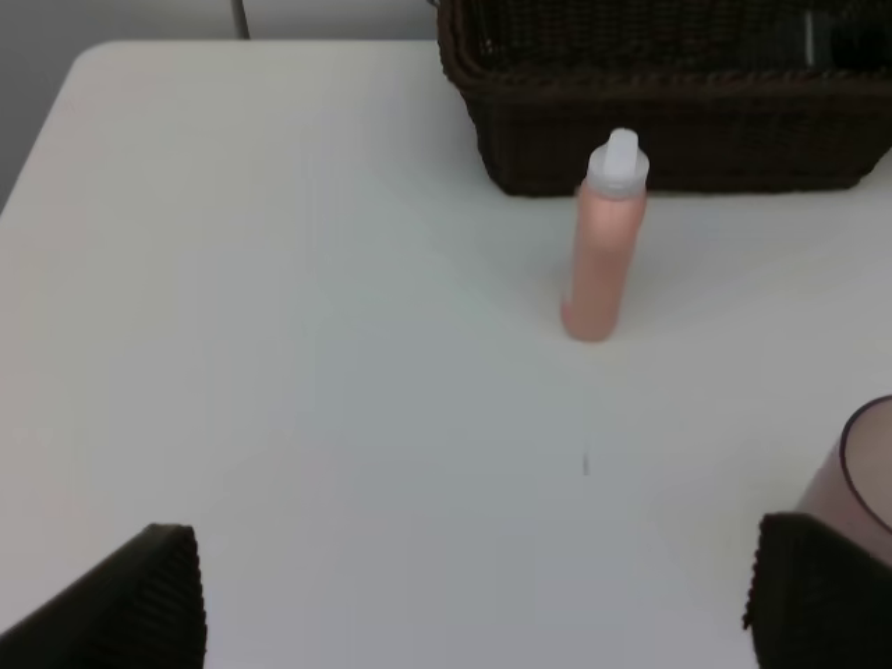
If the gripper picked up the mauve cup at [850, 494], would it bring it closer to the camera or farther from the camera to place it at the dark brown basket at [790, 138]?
Farther.

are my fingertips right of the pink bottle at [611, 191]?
Nope.

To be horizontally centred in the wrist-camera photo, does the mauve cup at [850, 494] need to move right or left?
Left.

